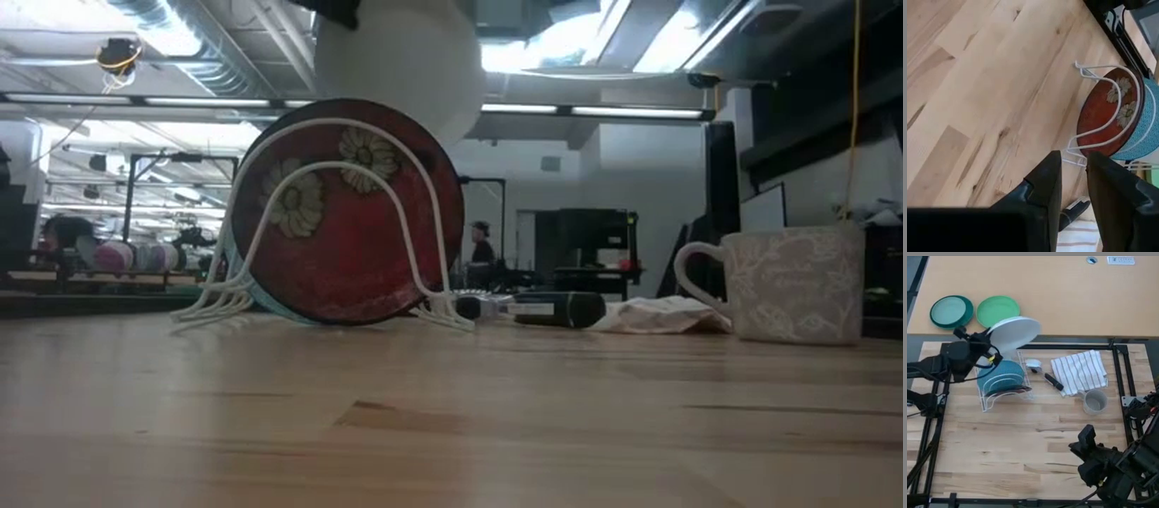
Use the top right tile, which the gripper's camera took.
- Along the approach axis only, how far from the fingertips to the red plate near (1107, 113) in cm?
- It's 38.1 centimeters.
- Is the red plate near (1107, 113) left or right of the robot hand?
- Easy: right.
